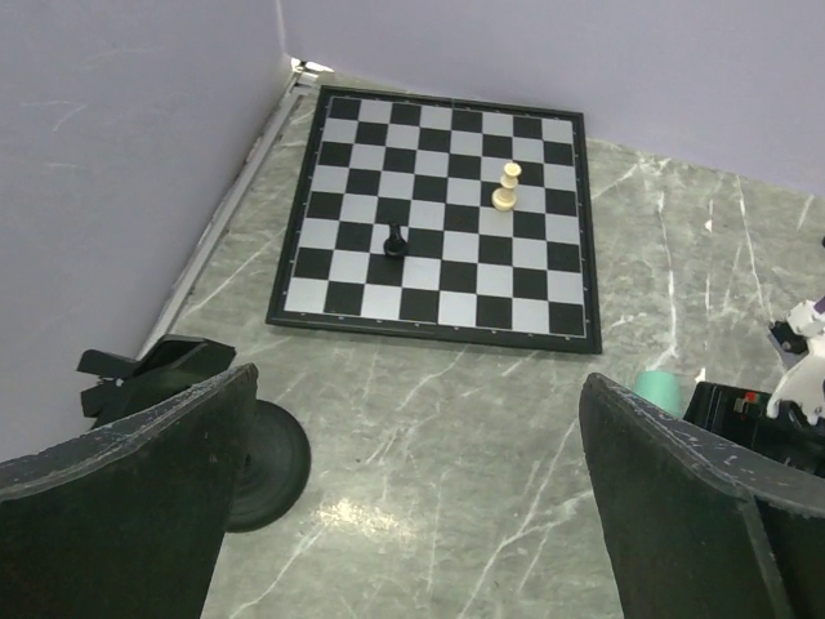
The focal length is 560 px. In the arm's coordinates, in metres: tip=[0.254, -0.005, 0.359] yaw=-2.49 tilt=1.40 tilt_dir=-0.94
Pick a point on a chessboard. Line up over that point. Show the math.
Chessboard: pixel (489, 284)
Spot straight below the gripper: (388, 541)
Offset right in the image ≈ 0.085 m
Offset up in the image ≈ 0.236 m
Image right, in the arm's axes = (cos(yaw), sin(yaw)) = (cos(-2.49), sin(-2.49)) = (-0.795, -0.606)
Image up, in the arm's axes = (-sin(yaw), cos(yaw)) = (0.606, -0.795)
Move = offset right × image right + offset up × image up = 0.085 × (-0.795, -0.606) + 0.236 × (0.606, -0.795) = (0.075, -0.239) m
Target = tip + move = (0.254, -0.005) + (0.075, -0.239) = (0.329, -0.244) m
Distance to move = √(0.075² + (-0.239)²) = 0.250 m
Lined up before moving (within 0.02 m)? 0.250 ≥ 0.02, so no
